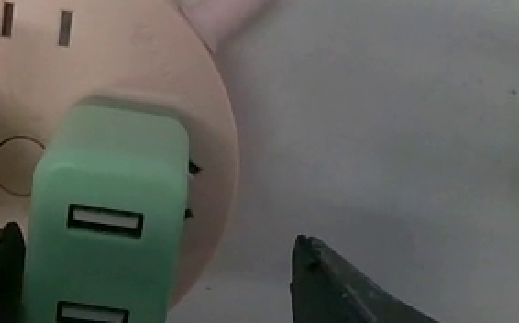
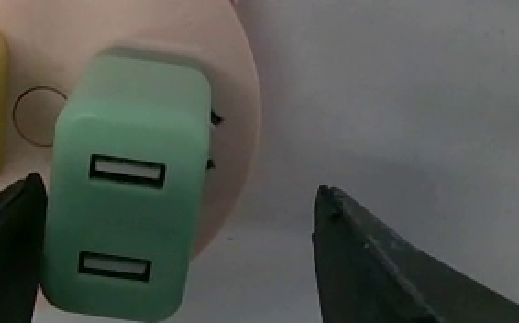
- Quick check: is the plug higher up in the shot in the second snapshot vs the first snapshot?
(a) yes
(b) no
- (a)
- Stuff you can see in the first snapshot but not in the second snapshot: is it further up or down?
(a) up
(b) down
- (a)
